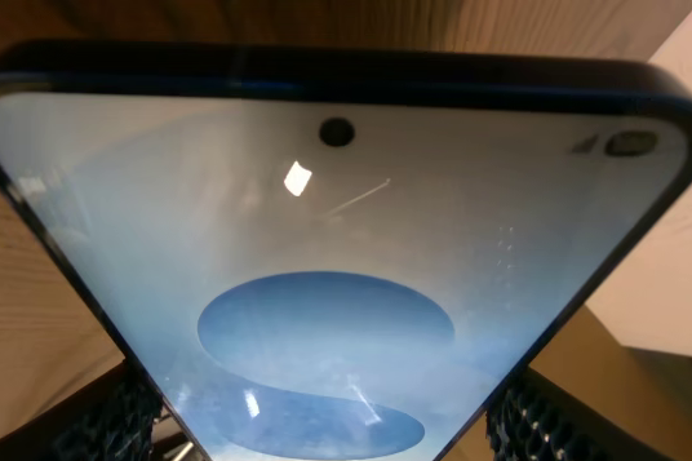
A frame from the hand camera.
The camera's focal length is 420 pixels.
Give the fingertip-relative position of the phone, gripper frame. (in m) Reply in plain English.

To bring the fingertips to the phone, the gripper must move 0.002m to the right, 0.049m up and 0.021m back.

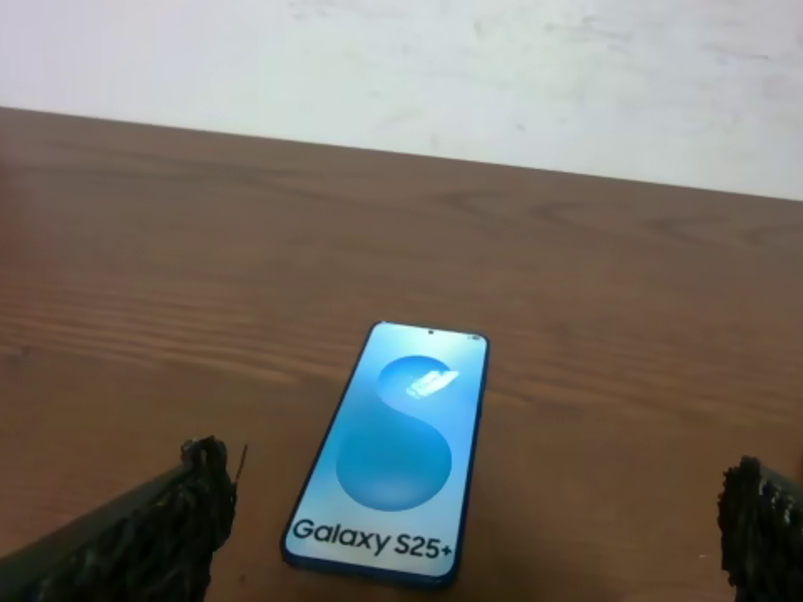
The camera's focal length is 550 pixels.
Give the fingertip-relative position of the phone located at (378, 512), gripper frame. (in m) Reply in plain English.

To bring the fingertips to the phone, the gripper must move 0.043m to the left, 0.114m down and 0.101m forward.

